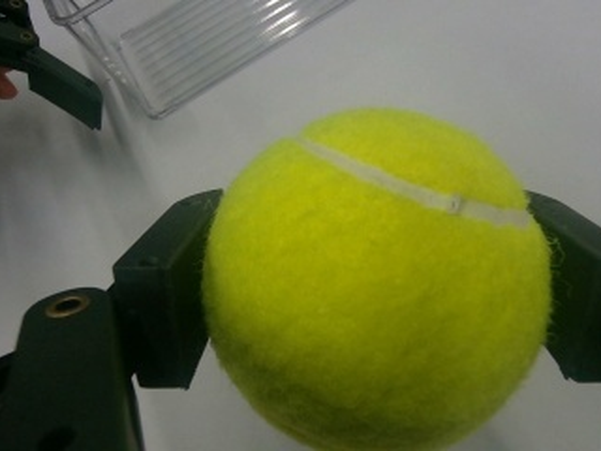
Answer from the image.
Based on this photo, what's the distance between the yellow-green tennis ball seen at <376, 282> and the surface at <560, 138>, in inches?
6.6 in.
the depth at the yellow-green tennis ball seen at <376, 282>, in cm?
6.2 cm.
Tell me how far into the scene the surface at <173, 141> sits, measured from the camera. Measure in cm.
24.7 cm.
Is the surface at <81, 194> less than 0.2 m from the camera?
No.
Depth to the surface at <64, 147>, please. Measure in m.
0.272 m.
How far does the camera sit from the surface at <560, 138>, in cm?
18.0 cm.
